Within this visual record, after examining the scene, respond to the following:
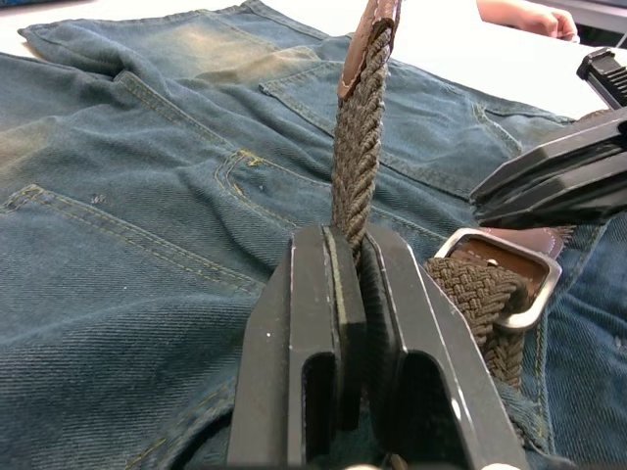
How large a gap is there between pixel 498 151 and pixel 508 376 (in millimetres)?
183

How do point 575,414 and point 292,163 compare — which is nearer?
point 575,414

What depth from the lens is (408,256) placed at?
7.3 cm

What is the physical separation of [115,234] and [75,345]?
63mm

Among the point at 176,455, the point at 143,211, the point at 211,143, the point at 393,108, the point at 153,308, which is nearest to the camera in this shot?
the point at 176,455

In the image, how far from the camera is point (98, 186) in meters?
0.204

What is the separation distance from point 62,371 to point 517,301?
0.524 feet

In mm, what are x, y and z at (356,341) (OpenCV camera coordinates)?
(7, 18, 62)

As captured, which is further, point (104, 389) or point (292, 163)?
point (292, 163)

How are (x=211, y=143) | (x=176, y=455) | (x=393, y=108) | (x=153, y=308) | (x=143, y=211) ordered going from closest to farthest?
(x=176, y=455) < (x=153, y=308) < (x=143, y=211) < (x=211, y=143) < (x=393, y=108)

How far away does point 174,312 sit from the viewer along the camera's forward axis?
0.469ft

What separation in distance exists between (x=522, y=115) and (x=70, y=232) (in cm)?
33.8

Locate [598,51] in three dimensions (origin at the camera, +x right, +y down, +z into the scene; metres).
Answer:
(0.154, -0.097, 0.202)

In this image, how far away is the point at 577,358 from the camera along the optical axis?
0.471 ft

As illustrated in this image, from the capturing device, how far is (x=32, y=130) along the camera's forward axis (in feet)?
0.775

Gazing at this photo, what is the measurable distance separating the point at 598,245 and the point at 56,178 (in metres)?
0.288

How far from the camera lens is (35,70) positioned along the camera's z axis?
0.297 metres

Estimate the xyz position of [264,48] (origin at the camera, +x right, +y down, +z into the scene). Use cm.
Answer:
(-5.0, -19.1, 39.8)

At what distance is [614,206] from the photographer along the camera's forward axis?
5.36 inches

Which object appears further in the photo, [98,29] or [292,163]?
[98,29]

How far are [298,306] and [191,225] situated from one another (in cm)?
13.9

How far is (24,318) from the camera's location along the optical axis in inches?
5.49

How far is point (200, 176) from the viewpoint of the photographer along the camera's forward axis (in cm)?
21.4
